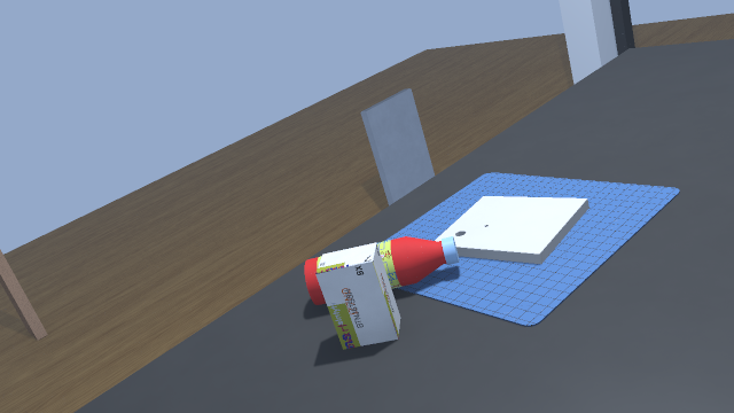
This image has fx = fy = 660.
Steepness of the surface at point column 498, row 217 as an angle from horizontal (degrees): 0
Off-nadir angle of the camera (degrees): 69
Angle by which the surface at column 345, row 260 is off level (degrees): 2
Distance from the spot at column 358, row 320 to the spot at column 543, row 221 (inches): 10.1
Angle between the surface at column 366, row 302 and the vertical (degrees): 0
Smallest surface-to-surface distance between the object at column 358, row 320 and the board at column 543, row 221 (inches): 4.9
